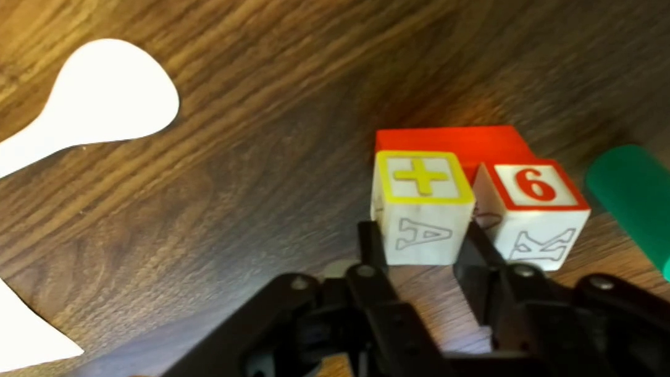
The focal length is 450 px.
point column 27, row 101 or point column 181, row 250 farther away: point column 181, row 250
point column 218, row 96 camera distance: 0.179 m
viewer distance to point column 21, row 24: 0.158 m
